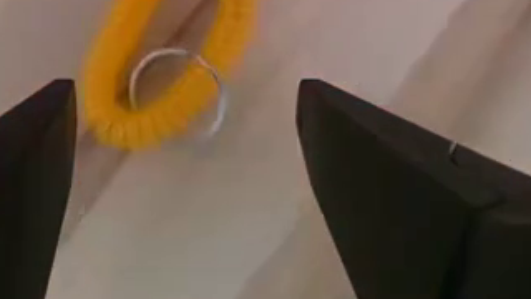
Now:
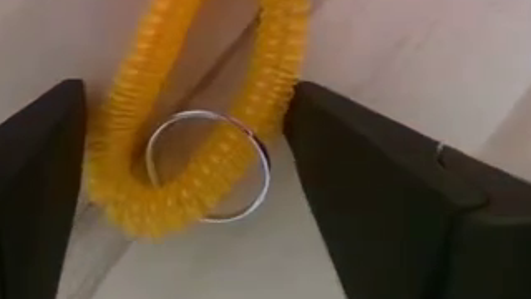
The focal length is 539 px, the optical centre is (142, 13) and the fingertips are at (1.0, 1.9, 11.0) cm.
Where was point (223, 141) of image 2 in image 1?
[191, 76]
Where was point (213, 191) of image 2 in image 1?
[182, 116]
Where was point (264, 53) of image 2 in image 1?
[225, 7]
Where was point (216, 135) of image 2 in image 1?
[186, 71]
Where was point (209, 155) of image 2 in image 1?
[180, 87]
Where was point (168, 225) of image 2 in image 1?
[146, 143]
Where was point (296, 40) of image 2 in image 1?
out of view
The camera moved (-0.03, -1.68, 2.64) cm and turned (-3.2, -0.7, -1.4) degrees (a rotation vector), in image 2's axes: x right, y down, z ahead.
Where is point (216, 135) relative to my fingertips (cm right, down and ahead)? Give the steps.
Same point in image 1: (186, 71)
Lens distortion: small
With the camera's turn undone = (186, 71) rotated by (3.2, 0.7, 1.4) degrees = (191, 42)
Shift in y = 42 − 135 = -93 px
Pixels from centre = 42 − 13 = 29 px
Depth = (focal length × move down − pixels from centre × move ahead) ÷ shift = (539 × (-1.68) − 29 × 2.64) ÷ (-93) = (-905.52 − 76.56) ÷ (-93) = -982.08 ÷ (-93) = 10.6 cm
Right of the camera = (x − centre x) × depth ÷ focal length = (216 − 142) × 10.6 ÷ 539 = 1.5 cm
Down from the camera = (y − centre y) × depth ÷ focal length = (135 − 13) × 10.6 ÷ 539 = 2.4 cm
Offset = (right, down, depth) − fingertips = (1.5, 2.4, 10.6) − (1.0, 1.9, 11.0) = (0.5, 0.5, -0.4) cm
Would closing now pinch that exact spot? yes
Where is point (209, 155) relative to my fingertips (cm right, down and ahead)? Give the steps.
Same point in image 1: (180, 87)
Lens distortion: small
With the camera's turn undone = (180, 87) rotated by (3.2, 0.7, 1.4) degrees = (185, 58)
Shift in y = 58 − 155 = -97 px
Pixels from centre = 58 − 13 = 45 px
Depth = (focal length × move down − pixels from centre × move ahead) ÷ shift = (539 × (-1.68) − 45 × 2.64) ÷ (-97) = (-905.52 − 118.8) ÷ (-97) = -1024.32 ÷ (-97) = 10.6 cm
Right of the camera = (x − centre x) × depth ÷ focal length = (209 − 142) × 10.6 ÷ 539 = 1.3 cm
Down from the camera = (y − centre y) × depth ÷ focal length = (155 − 13) × 10.6 ÷ 539 = 2.8 cm
Offset = (right, down, depth) − fingertips = (1.3, 2.8, 10.6) − (1.0, 1.9, 11.0) = (0.3, 0.9, -0.4) cm
Would closing now pinch that exact spot? yes
